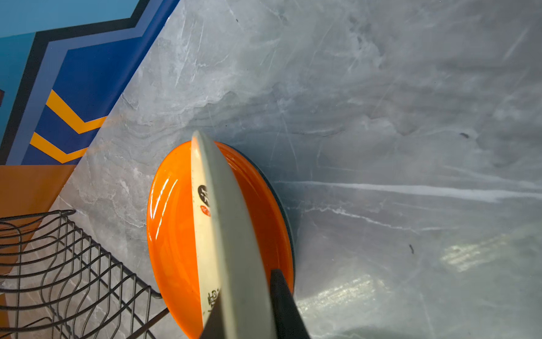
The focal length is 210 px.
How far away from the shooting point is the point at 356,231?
0.136m

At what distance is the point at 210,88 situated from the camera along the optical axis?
18.6 cm

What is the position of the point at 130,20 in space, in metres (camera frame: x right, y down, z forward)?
(-0.159, -0.159, 0.218)

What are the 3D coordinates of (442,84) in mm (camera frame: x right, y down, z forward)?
(90, -42, 114)

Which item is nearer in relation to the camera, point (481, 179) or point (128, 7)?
point (481, 179)

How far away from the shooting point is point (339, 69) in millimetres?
136

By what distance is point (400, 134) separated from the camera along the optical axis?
0.405 ft

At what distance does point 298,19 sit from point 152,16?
189 mm

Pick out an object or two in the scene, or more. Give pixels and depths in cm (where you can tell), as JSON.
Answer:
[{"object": "orange plate", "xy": [167, 226], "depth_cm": 18.6}, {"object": "cream plate", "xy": [224, 238]}]

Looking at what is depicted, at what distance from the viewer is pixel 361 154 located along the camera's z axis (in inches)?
5.23

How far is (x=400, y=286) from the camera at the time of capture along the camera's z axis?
12.7cm

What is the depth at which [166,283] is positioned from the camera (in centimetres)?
18.3

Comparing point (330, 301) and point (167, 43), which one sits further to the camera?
point (167, 43)

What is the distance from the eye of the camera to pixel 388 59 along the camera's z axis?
0.124 metres

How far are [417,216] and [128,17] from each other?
317 millimetres

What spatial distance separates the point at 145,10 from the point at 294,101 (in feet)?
0.689

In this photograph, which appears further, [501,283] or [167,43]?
[167,43]

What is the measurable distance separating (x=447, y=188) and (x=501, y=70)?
5.7 centimetres
